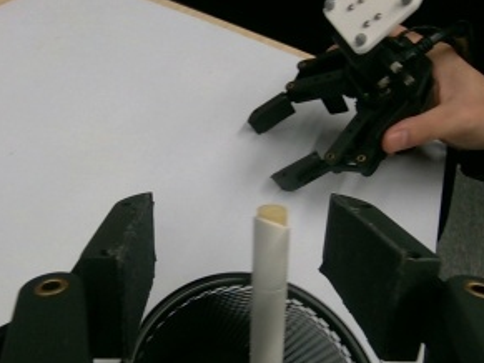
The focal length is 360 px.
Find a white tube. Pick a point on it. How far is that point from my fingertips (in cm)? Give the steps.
Where the fingertips would meet: pixel (240, 220), depth: about 11.4 cm
White tube: pixel (270, 275), depth: about 11.8 cm
Forward = object depth - fingertip depth = 11.8 - 11.4 = 0.4 cm
Right of the fingertips: about 1.0 cm
Down from the fingertips: about 1.8 cm
Total distance = sqrt(forward^2 + right^2 + down^2) = sqrt(0.4^2 + 1.0^2 + 1.8^2) = 2.1 cm
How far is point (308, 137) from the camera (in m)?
0.342
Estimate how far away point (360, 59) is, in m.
0.235
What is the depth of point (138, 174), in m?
0.291
